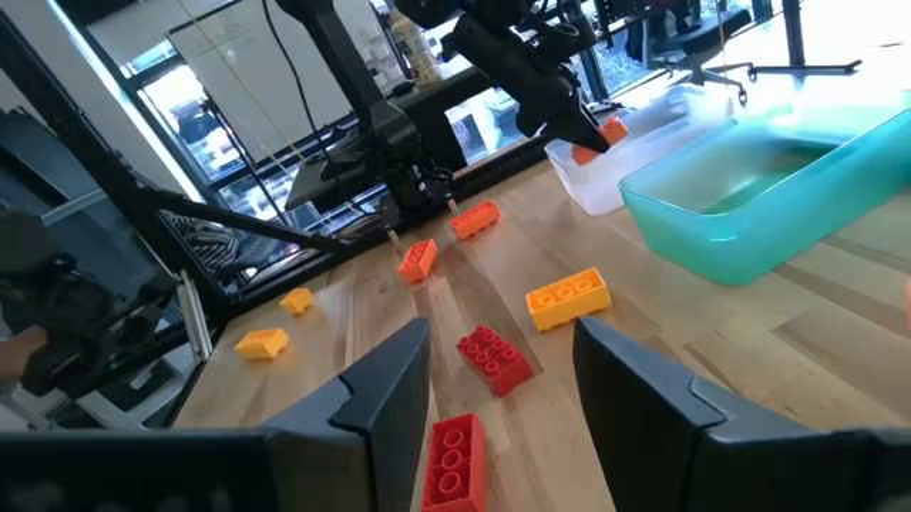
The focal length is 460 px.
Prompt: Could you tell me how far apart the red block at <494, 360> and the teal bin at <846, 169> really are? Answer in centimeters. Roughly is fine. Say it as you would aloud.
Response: Twenty-eight centimetres

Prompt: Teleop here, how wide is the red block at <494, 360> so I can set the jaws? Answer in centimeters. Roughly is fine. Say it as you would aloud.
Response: Three centimetres

